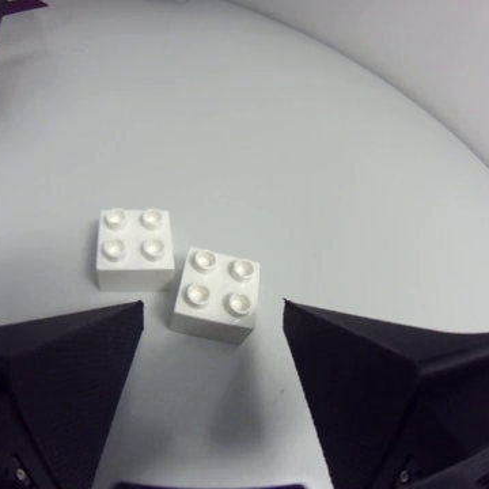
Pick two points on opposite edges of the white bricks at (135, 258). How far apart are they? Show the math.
Physical size ≈ 3.6 cm
Edges: (135, 209), (135, 290)
Apparent size = 290 − 209 = 81 px
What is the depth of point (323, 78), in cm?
39.8
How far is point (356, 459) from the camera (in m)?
0.059
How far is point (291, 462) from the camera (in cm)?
9.5
